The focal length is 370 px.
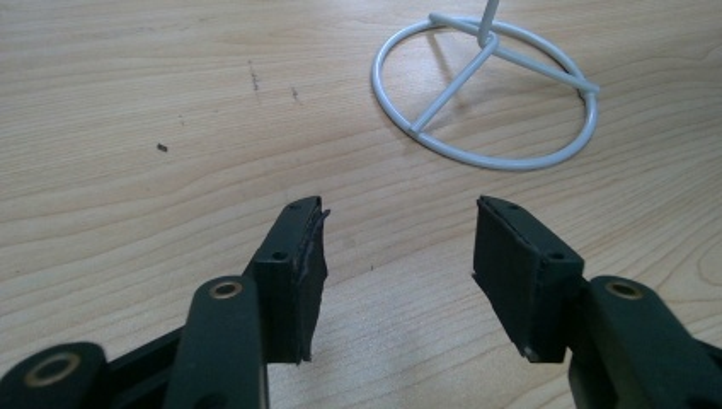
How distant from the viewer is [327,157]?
190 millimetres

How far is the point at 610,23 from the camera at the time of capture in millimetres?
280

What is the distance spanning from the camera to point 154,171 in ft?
0.590

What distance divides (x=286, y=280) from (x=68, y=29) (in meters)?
0.272

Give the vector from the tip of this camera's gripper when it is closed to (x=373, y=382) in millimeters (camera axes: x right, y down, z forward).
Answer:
(-5, 57, 20)

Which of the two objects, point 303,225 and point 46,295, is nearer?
point 303,225

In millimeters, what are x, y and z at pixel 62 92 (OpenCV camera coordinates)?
(-168, -63, 206)

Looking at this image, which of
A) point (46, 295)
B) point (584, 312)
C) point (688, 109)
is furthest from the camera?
point (688, 109)

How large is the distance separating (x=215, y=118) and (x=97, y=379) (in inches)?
6.74

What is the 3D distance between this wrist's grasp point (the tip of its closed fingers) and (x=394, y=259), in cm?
5.0

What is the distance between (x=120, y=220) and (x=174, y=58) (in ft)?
0.382

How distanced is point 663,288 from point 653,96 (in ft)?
0.460

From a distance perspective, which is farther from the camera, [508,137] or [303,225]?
[508,137]

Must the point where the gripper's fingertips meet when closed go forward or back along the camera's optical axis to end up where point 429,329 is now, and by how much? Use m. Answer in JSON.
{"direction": "forward", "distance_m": 0.031}

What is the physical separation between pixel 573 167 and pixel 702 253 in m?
0.067

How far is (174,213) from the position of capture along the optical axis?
6.59 inches

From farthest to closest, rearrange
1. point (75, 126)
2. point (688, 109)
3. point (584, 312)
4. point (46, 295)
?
point (688, 109) → point (75, 126) → point (46, 295) → point (584, 312)

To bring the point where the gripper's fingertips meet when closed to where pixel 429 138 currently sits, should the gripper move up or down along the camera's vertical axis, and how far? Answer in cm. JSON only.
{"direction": "up", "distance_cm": 4.2}

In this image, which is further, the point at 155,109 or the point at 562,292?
the point at 155,109

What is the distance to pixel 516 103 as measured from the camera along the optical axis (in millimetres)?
222

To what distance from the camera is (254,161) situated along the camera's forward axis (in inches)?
7.33

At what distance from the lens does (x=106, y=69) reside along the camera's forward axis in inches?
8.59

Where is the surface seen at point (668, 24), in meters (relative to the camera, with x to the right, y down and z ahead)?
(0.237, -0.139, 0.283)

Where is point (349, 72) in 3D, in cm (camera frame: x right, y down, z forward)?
(-0.7, -8.2, 22.9)

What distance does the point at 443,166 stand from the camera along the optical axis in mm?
191

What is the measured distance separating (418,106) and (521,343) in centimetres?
16.2

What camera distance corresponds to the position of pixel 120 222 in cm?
16.3
